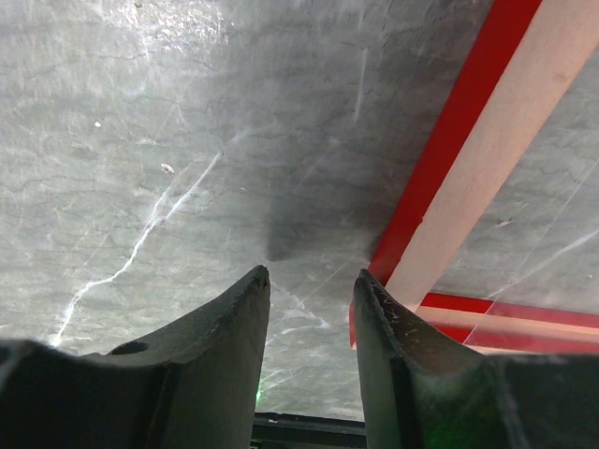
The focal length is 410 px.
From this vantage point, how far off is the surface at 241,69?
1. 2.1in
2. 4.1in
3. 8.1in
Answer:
2. 4.1in
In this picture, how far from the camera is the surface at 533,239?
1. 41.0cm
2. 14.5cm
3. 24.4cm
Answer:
2. 14.5cm
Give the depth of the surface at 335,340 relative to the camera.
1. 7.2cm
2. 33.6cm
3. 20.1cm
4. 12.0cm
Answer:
3. 20.1cm
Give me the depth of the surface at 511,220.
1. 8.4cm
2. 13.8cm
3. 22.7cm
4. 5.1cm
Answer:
2. 13.8cm
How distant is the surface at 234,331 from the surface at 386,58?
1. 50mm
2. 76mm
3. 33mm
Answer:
2. 76mm
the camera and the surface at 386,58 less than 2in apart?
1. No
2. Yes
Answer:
1. No
